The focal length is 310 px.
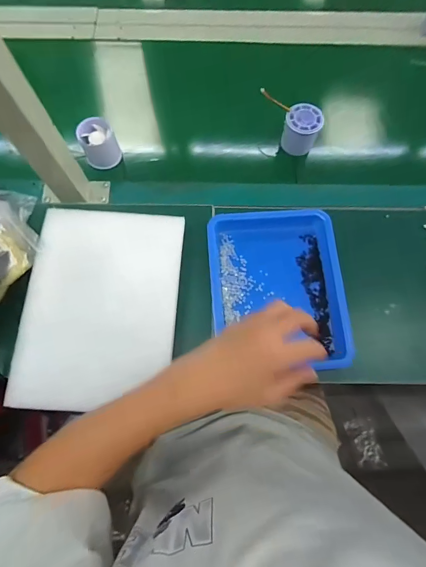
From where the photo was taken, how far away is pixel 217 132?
0.715 m

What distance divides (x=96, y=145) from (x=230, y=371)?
38.9cm

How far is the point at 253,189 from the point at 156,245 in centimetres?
21.5

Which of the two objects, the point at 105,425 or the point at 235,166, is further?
the point at 235,166

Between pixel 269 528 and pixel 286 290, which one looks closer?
pixel 269 528

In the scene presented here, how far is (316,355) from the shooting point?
28.6cm

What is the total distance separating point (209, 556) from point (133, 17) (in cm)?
82.1

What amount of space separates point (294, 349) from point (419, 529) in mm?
999

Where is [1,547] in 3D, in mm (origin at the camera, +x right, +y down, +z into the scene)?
(-158, 197, 230)

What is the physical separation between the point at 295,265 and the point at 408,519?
974 mm

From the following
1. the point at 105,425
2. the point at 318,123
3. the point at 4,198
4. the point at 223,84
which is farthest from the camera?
the point at 223,84

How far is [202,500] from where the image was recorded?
0.903ft

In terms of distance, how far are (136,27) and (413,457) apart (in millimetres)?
1462

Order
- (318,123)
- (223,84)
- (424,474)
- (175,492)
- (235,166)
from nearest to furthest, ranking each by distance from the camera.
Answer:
(175,492) < (318,123) < (235,166) < (223,84) < (424,474)

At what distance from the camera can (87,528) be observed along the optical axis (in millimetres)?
258

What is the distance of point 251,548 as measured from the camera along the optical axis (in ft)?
0.700

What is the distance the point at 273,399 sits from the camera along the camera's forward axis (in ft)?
0.935

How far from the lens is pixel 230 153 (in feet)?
1.736

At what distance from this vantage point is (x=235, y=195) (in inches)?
21.79

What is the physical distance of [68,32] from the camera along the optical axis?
0.571 m

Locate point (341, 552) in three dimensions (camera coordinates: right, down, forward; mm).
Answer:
(90, 188, 215)

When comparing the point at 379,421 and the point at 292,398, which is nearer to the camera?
the point at 292,398

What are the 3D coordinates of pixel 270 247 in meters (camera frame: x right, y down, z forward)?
(0.083, -0.053, 0.445)
